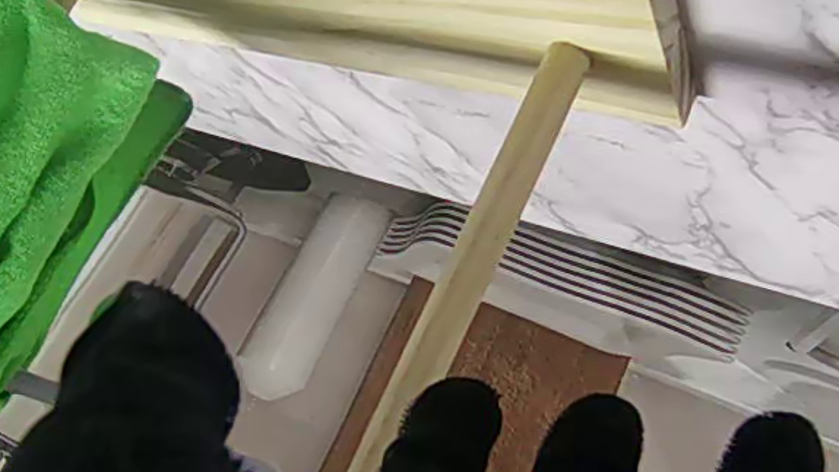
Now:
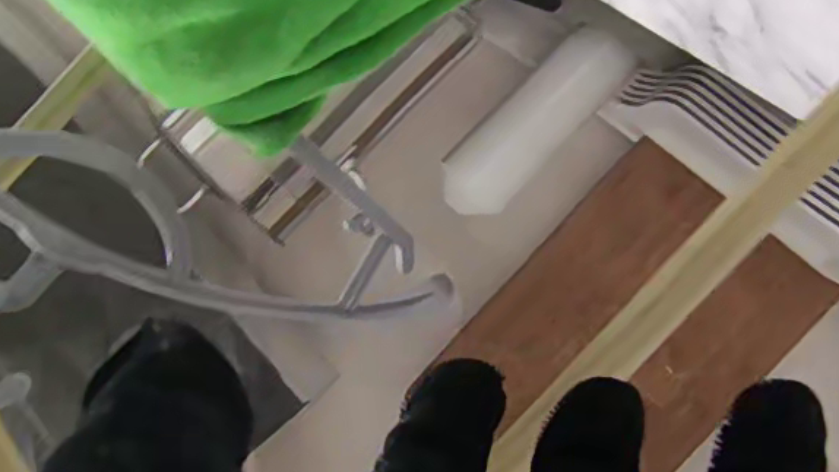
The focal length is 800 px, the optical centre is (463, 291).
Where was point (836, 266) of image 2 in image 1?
[614, 340]
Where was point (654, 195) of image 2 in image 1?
hidden
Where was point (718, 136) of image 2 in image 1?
hidden
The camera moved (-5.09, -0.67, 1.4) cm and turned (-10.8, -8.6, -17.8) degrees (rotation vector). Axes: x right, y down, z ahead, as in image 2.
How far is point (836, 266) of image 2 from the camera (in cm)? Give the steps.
In image 1: (614, 340)
Lens distortion: small
Without the rotation = (614, 340) rotated by (10.8, 8.6, 17.8) degrees = (742, 255)
Shift in x = 742 - 836 = -94 px
Pixels from centre = 742 - 463 = 279 px
Depth = (focal length × move right - pixels from centre × move ahead) / shift = (800 × (-5.09) - 279 × 1.4) / (-94) = (-4072 - 390.6) / (-94) = -4462.6 / (-94) = 47.5 cm
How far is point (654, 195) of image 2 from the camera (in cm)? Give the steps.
In image 1: hidden, so can't triangulate
Depth by eye ≈ 52.3 cm
